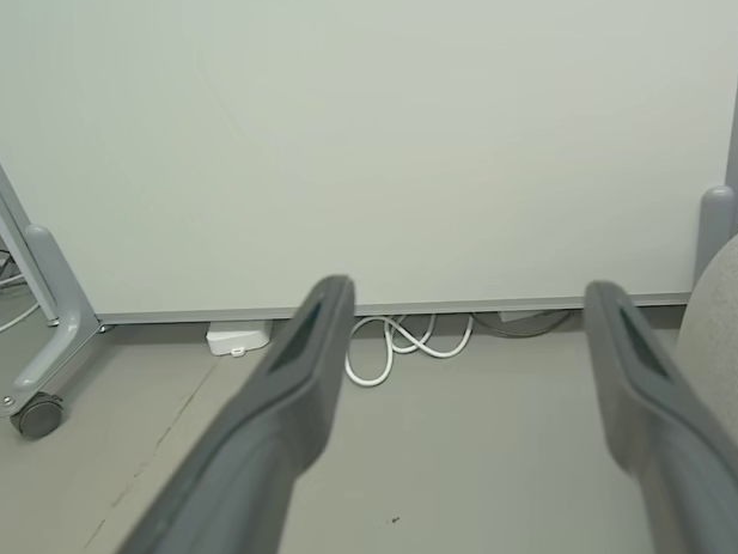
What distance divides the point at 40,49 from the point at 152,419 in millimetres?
500

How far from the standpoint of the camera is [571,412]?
2.361 ft

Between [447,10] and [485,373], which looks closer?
[447,10]

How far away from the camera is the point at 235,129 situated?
2.499 ft

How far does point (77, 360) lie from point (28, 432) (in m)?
0.171

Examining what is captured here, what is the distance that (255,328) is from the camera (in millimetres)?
970

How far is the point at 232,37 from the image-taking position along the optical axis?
694 mm

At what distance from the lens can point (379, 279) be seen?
0.843m

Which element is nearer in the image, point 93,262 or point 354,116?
point 354,116

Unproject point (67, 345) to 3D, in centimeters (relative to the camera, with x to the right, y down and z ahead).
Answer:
(-44.8, 10.2, 96.1)

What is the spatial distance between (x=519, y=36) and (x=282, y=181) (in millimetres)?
352

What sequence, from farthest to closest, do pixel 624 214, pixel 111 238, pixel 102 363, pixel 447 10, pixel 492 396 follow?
pixel 102 363, pixel 111 238, pixel 492 396, pixel 624 214, pixel 447 10

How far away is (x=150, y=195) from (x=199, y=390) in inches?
11.47

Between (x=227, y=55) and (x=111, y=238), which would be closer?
(x=227, y=55)

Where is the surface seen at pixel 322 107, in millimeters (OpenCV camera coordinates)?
(-55, -204, 716)

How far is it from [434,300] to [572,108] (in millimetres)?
336

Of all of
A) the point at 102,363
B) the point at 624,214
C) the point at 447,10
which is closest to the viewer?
the point at 447,10

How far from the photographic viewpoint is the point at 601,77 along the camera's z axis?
0.614m

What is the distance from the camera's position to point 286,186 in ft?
2.596

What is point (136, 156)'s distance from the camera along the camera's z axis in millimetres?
817

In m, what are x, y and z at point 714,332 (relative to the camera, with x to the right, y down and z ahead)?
(0.248, 0.041, 0.386)

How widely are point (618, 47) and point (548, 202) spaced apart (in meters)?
0.203

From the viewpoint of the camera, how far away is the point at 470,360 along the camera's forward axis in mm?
843
